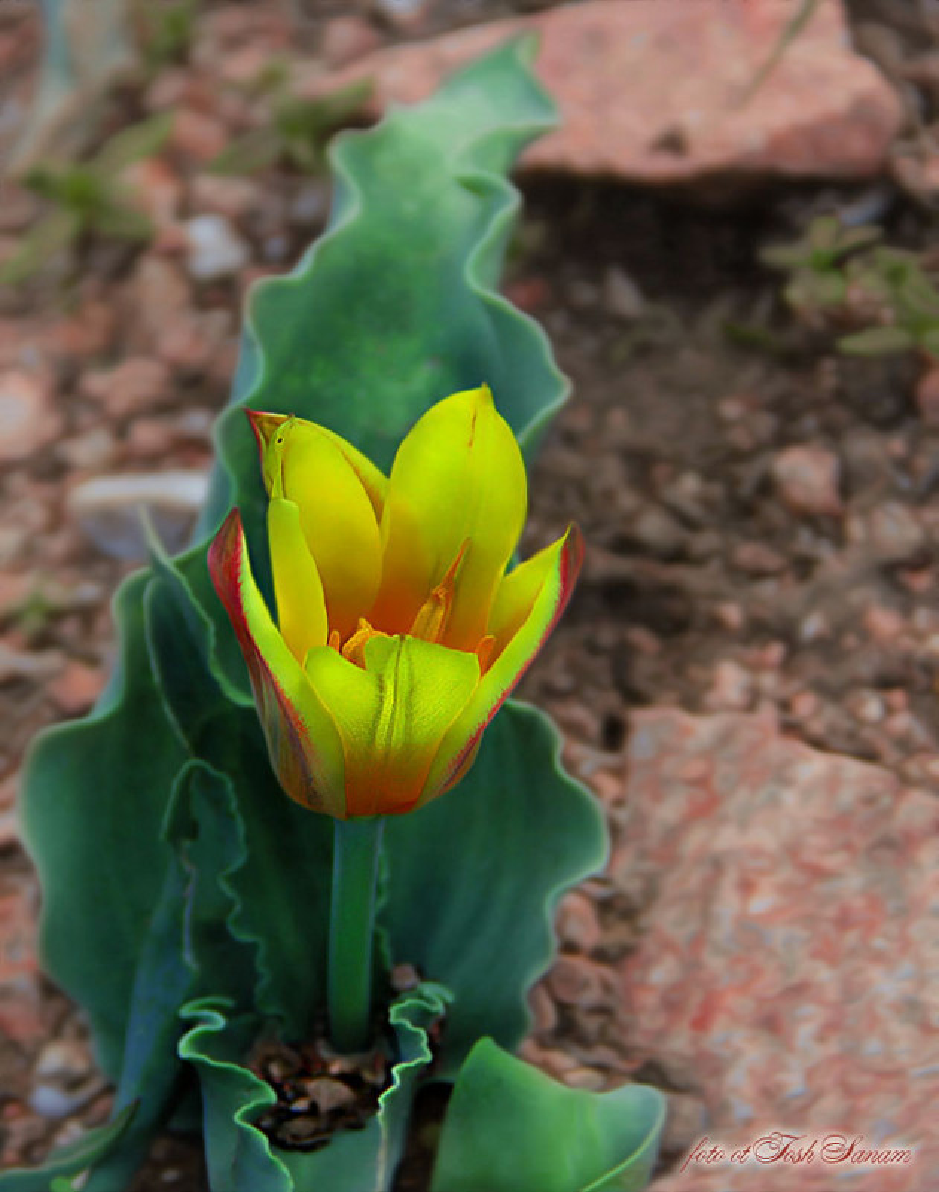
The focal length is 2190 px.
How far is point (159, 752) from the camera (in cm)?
32.9
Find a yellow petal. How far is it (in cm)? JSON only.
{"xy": [277, 685], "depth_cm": 26.2}
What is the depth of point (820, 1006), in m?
0.332
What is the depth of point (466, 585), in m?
0.278
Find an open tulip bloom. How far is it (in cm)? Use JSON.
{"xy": [387, 631], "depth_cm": 28.7}
